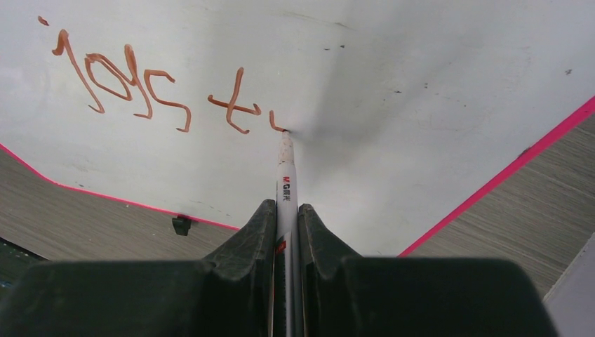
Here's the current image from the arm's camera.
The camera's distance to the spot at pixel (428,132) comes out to 15.5 cm.
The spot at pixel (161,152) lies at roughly 23.9 cm from the camera.
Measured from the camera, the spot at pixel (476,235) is 35.2 cm away.
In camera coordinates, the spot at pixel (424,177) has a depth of 18.9 cm.
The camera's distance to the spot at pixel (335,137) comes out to 17.6 cm.
